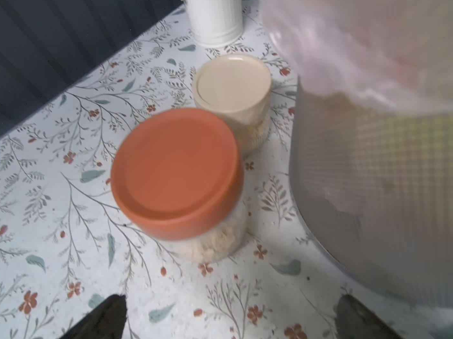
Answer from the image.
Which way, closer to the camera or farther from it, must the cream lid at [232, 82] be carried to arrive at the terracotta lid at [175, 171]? closer
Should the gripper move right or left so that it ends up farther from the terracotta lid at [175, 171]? right
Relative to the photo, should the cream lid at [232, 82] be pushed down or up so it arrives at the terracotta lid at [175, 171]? down
